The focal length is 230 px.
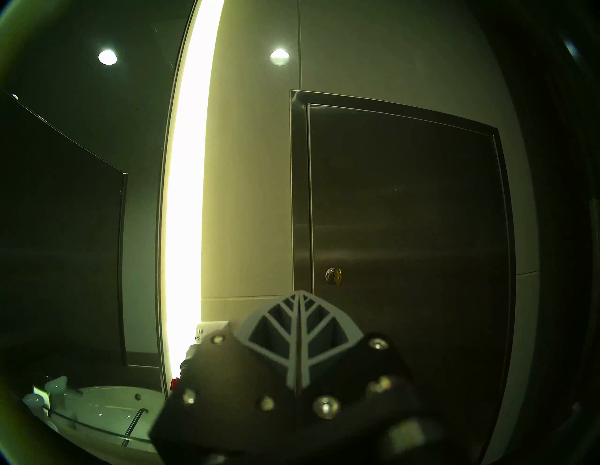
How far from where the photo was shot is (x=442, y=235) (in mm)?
347

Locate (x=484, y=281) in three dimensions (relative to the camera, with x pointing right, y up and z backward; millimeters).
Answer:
(322, -83, -356)

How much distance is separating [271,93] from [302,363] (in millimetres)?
363

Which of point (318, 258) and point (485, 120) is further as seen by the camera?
point (485, 120)

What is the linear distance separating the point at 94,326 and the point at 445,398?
530mm

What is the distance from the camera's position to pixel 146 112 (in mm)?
240

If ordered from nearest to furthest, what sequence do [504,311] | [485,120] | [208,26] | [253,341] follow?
[253,341] < [208,26] < [504,311] < [485,120]

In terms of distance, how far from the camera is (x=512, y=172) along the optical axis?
39.9 centimetres

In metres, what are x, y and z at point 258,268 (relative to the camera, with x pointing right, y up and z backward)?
(-0.054, -0.048, -0.304)

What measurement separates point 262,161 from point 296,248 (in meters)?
0.132

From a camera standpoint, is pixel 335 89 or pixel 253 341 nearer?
pixel 253 341

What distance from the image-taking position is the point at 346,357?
2.72 inches

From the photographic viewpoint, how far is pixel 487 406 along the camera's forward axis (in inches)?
13.71

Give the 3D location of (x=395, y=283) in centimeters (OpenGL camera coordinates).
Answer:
(14.1, -7.3, -32.8)

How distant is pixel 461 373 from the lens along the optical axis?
0.339 m

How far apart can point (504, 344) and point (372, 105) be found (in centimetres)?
50.3

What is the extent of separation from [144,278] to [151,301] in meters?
0.026

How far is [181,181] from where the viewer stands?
0.957 feet

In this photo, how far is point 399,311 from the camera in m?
0.326

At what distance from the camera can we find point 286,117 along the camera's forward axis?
0.327 m

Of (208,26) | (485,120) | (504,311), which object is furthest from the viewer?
(485,120)

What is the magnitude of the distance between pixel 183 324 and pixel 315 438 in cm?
29.3

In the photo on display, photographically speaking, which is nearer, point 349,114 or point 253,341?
point 253,341
